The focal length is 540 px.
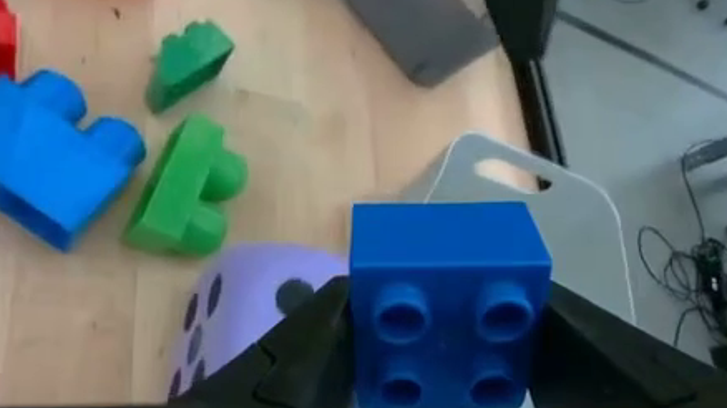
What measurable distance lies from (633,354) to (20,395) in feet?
0.766

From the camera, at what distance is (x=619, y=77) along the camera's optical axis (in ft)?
8.000

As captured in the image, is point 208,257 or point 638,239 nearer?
point 208,257

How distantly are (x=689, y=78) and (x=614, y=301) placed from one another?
10.193 feet

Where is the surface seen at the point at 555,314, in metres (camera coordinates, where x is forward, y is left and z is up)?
(0.084, -0.030, -0.017)

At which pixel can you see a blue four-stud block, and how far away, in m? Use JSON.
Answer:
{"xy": [445, 301], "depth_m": 0.086}

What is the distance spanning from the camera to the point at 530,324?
0.085 m

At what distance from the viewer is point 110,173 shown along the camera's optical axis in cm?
23.4

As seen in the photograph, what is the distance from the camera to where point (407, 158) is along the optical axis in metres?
0.371

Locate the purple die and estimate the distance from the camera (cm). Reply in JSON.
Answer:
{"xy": [239, 319], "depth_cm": 19.4}

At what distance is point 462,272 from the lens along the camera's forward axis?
84mm

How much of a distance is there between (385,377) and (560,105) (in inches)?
85.31

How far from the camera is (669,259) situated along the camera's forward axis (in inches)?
82.54

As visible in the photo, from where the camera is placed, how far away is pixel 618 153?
2.184m

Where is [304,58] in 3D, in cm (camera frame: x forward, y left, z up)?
(35.4, 3.8, 9.5)

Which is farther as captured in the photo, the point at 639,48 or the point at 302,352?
the point at 639,48

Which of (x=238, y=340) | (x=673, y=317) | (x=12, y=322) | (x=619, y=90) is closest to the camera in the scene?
(x=238, y=340)

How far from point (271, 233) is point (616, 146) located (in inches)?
87.13

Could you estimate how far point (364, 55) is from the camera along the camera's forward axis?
38.4 cm
